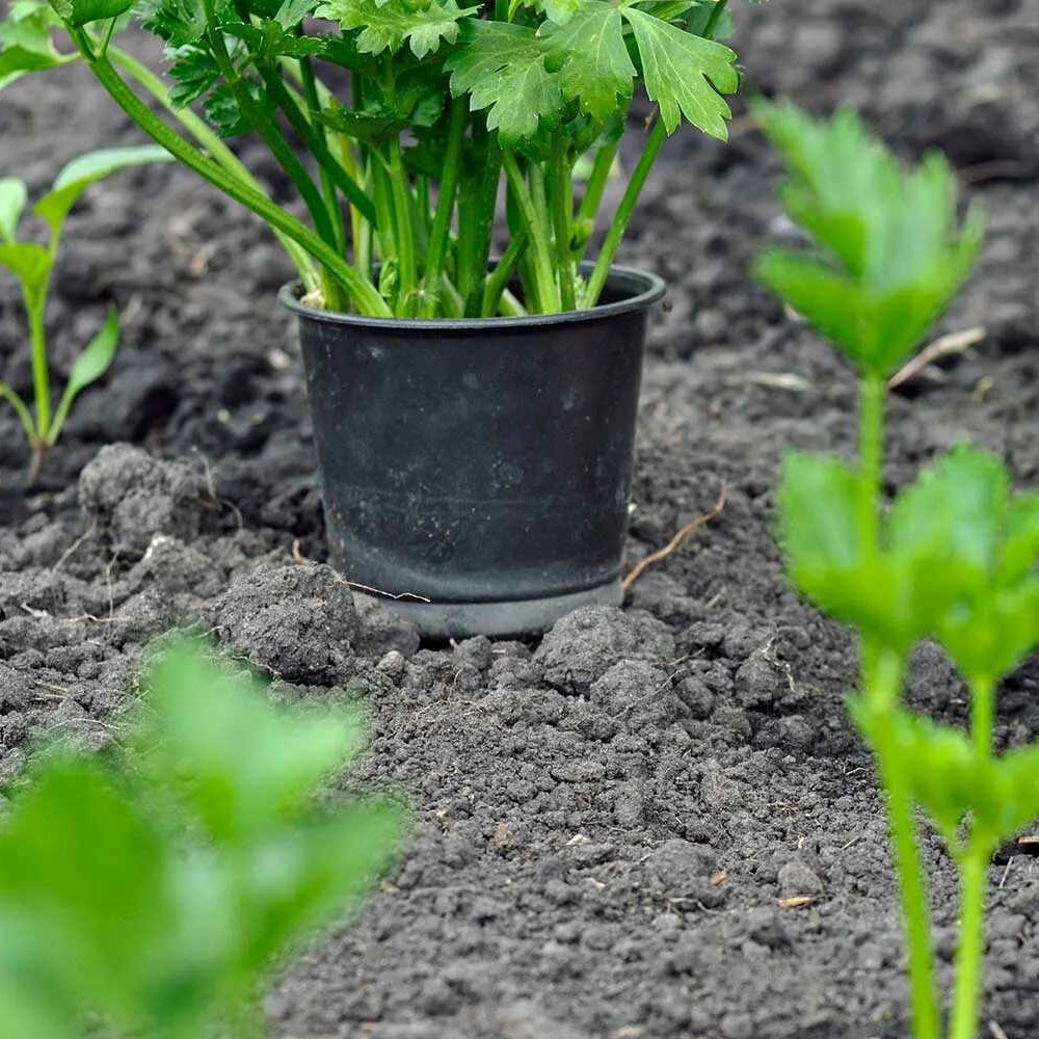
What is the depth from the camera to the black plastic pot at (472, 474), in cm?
286.2
